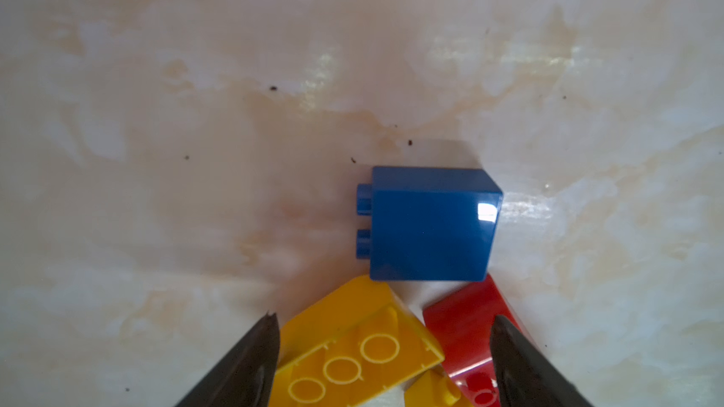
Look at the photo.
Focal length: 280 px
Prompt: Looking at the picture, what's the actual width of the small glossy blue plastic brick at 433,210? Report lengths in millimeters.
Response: 38 millimeters

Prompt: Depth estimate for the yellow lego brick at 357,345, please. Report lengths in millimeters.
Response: 96 millimeters

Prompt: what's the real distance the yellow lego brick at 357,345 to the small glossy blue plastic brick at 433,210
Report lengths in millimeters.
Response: 52 millimeters

